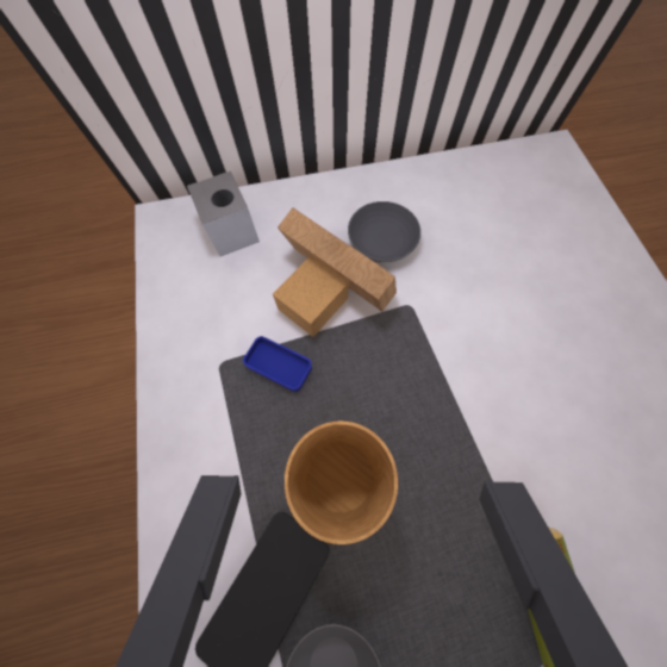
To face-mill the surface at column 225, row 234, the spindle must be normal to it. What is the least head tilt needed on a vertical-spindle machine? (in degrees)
90
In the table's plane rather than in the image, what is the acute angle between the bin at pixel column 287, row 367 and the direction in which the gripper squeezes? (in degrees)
26
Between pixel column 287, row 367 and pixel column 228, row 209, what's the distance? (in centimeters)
23
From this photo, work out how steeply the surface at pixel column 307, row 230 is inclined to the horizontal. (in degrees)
17
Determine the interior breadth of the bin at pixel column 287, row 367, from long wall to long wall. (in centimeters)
4
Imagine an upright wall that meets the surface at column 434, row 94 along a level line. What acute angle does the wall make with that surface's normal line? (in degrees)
90
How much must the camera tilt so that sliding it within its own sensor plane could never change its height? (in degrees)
22
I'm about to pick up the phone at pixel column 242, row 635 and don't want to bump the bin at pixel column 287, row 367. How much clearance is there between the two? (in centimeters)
14
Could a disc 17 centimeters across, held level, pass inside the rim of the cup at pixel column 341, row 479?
no
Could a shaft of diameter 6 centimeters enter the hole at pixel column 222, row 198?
no
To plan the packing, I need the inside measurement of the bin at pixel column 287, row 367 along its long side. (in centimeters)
8
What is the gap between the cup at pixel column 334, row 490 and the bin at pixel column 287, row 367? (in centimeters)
7
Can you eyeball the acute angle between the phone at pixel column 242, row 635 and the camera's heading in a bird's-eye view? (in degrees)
34
